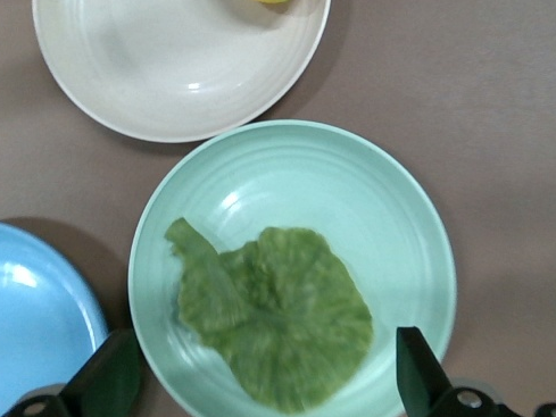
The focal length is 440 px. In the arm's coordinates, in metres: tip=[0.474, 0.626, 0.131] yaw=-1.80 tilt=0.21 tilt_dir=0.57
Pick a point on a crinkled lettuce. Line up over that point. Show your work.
Crinkled lettuce: at (278, 303)
Spot straight below the gripper: (304, 277)
Gap right in the image ≈ -0.016 m
Gap up in the image ≈ -0.015 m
Image right, in the arm's axes = (cos(yaw), sin(yaw)) = (cos(-1.80), sin(-1.80)) = (-0.227, -0.974)
Image up, in the arm's axes = (-sin(yaw), cos(yaw)) = (0.974, -0.227)
Move = gap right * image right + gap up * image up = -0.016 * (-0.227, -0.974) + (-0.015) * (0.974, -0.227) = (-0.011, 0.019) m
New position = tip + move = (0.474, 0.626) + (-0.011, 0.019) = (0.463, 0.645) m
Length of the move = sqrt((-0.011)^2 + 0.019^2) = 0.022 m
Lined up to begin with (within 0.02 m)? 0.022 >= 0.02, so no
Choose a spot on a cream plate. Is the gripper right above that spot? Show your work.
Cream plate: at (154, 44)
Spot straight below the gripper: (304, 277)
Gap right in the image ≈ -0.101 m
Gap up in the image ≈ 0.153 m
Image right, in the arm's axes = (cos(yaw), sin(yaw)) = (cos(-1.80), sin(-1.80)) = (-0.227, -0.974)
Image up, in the arm's axes = (-sin(yaw), cos(yaw)) = (0.974, -0.227)
Move = gap right * image right + gap up * image up = -0.101 * (-0.227, -0.974) + 0.153 * (0.974, -0.227) = (0.172, 0.064) m
New position = tip + move = (0.474, 0.626) + (0.172, 0.064) = (0.646, 0.690) m
Length of the move = sqrt(0.172^2 + 0.064^2) = 0.184 m
Lined up (within 0.02 m)? 0.184 >= 0.02, so no
